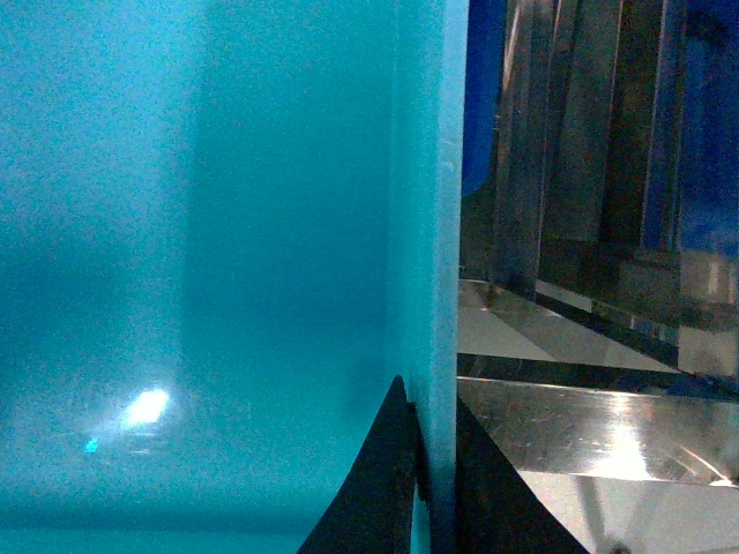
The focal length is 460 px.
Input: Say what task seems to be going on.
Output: Possibly gripping a turquoise object's edge
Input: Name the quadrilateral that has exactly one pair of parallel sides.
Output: It is called a trapezoid, or a trapezium in British English.
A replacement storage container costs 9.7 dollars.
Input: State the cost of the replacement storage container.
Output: The replacement storage container costs 9.7 dollars.
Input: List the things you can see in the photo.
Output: A large glossy turquoise surface, black pointed gripper parts, shiny metal framing and some blue pieces are in view.
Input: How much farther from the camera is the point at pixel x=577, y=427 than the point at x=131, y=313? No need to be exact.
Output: 30 mm.
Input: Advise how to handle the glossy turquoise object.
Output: Grip its edge firmly but gently
